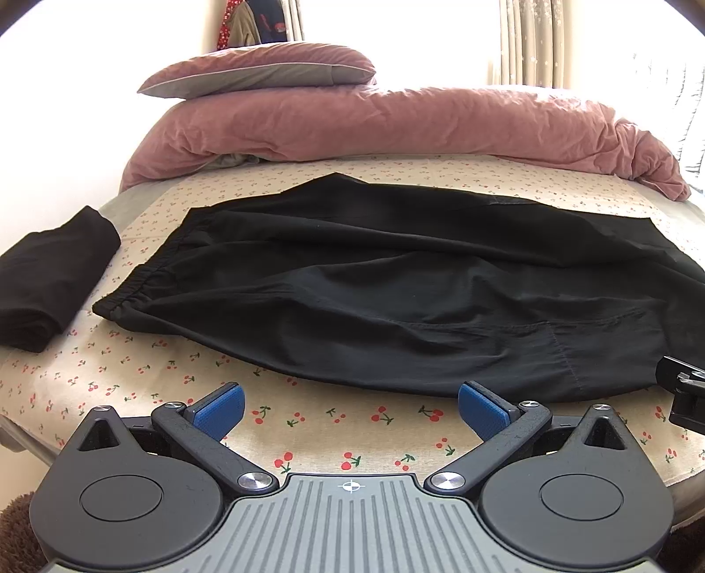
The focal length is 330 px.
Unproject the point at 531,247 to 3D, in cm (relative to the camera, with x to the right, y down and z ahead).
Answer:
(21.5, -7.0, 35.5)

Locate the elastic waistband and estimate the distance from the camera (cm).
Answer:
(131, 287), 34.0 cm

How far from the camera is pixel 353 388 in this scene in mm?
245

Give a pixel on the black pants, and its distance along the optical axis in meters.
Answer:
(396, 282), 0.331 meters

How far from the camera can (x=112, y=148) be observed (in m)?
1.129

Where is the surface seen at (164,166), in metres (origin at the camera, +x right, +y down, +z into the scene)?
(-0.497, -0.363, 0.706)

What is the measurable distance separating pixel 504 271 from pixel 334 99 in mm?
564

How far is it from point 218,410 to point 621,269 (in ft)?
1.482

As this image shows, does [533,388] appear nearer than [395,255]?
Yes

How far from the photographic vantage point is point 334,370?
23.9 cm

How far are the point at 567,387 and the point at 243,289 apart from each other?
287 mm

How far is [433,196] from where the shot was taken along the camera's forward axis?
15.59 inches

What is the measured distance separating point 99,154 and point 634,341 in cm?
181.4

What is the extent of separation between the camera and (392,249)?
1.203ft

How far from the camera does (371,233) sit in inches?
14.37

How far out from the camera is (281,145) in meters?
0.682

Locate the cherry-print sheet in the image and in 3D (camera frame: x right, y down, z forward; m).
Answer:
(334, 440), at (-0.013, 0.092, 0.210)

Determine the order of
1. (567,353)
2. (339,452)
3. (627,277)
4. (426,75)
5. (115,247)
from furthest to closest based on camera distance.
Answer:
(426,75) → (115,247) → (627,277) → (567,353) → (339,452)

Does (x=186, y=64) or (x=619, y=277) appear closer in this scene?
(x=619, y=277)

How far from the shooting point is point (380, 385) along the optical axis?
0.223 m

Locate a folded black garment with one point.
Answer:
[53, 282]
